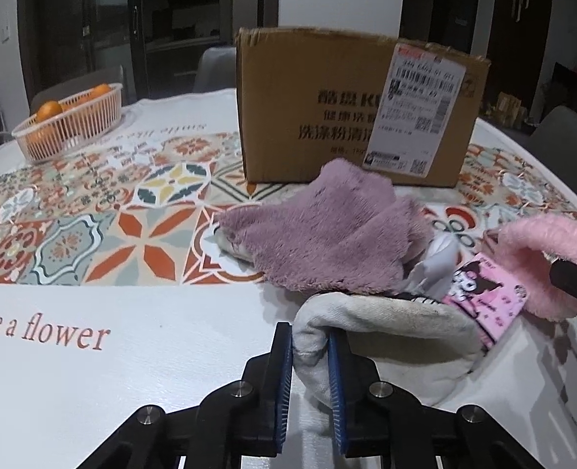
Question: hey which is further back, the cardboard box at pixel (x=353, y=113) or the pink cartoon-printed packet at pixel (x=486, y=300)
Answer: the cardboard box

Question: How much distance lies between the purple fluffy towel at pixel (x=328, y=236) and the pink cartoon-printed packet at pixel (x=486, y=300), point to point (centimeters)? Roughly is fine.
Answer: approximately 10 cm

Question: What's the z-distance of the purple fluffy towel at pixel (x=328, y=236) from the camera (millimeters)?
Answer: approximately 166 mm

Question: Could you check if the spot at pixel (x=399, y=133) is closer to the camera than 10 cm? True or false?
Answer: false

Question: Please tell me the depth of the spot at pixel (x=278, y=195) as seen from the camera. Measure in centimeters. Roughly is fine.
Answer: approximately 29 cm

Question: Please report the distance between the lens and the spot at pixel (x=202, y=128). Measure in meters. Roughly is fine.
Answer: approximately 0.44 m

